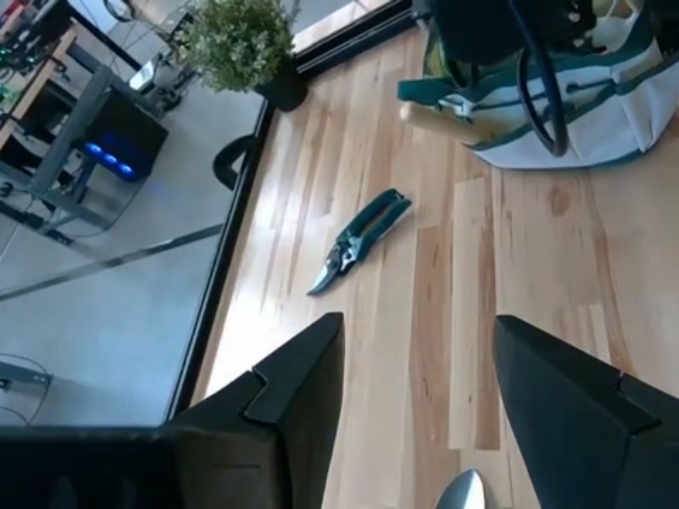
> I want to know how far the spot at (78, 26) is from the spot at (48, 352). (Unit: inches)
Roughly 99 inches.
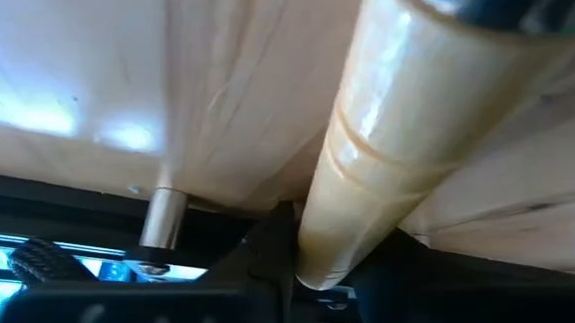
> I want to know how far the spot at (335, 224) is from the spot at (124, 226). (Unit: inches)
Roughly 3 inches.
